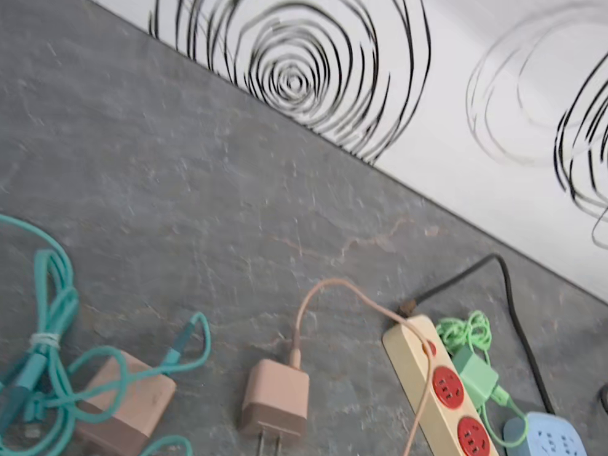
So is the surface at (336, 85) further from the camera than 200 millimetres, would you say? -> Yep
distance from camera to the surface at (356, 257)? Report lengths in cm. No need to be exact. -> Roughly 43 centimetres
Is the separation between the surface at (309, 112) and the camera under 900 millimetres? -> Yep
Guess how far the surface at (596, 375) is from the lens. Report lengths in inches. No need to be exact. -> Roughly 22 inches
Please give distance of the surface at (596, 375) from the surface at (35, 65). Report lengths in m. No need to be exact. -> Roughly 0.74 metres
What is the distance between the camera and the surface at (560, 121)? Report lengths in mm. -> Roughly 528 millimetres
